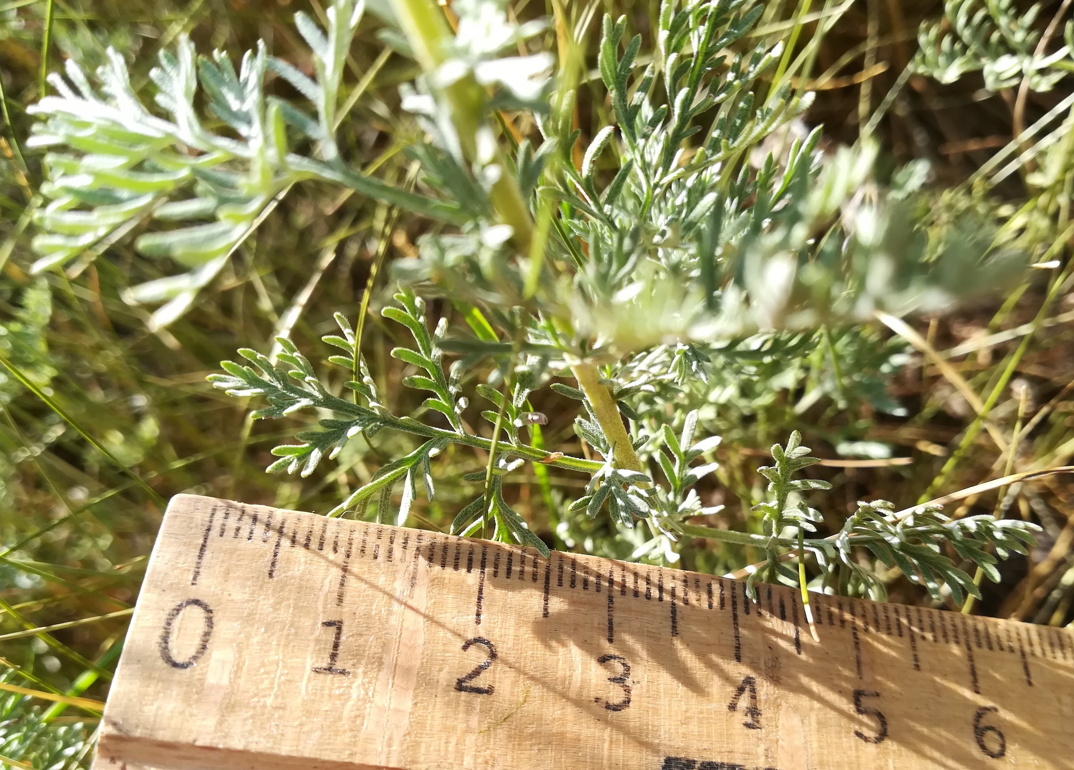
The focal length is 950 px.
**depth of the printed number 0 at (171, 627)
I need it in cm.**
It's about 7.7 cm away.

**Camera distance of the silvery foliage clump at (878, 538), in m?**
I'd estimate 0.080 m.

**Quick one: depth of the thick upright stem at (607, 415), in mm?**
The depth is 74 mm.

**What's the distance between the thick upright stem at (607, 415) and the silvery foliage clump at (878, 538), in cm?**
Just about 2.6 cm.

